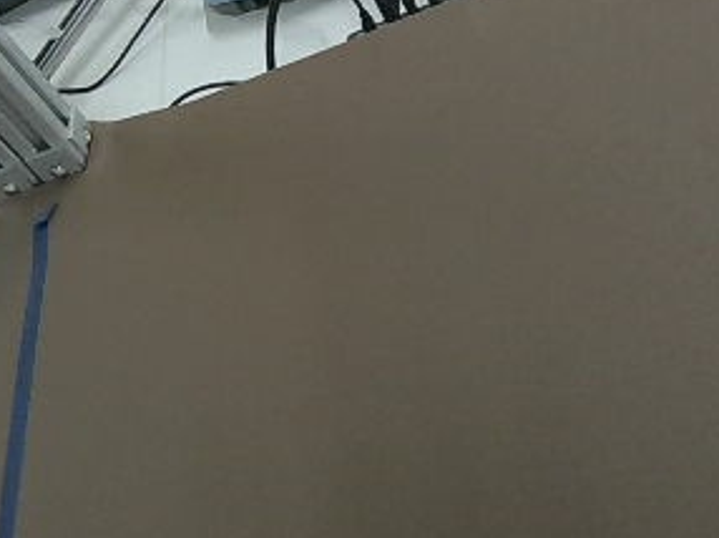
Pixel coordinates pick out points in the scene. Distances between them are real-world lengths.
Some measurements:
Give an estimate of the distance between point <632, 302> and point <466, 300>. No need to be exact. Straight line: 3 inches.
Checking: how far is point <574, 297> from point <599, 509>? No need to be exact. They're about 4 inches apart.
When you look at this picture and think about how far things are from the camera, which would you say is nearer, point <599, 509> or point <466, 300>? The closer one is point <599, 509>.
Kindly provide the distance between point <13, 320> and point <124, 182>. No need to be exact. It comes to 4 inches.
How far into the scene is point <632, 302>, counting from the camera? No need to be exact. Estimated at 19 inches.
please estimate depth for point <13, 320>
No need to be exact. Roughly 24 inches.
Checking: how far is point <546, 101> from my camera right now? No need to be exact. It's about 22 inches away.
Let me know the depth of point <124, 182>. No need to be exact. 25 inches from the camera.
